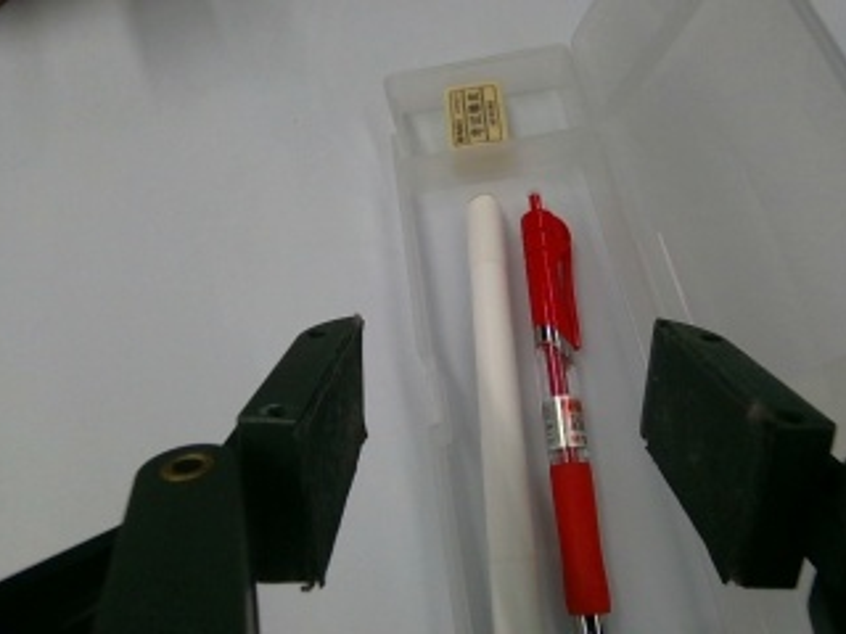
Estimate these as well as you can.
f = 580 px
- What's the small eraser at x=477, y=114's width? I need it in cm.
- around 2.1 centimetres
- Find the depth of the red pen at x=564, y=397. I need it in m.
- around 0.169 metres
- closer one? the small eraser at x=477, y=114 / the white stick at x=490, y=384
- the white stick
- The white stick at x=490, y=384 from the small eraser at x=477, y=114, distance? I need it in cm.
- around 10.2 centimetres
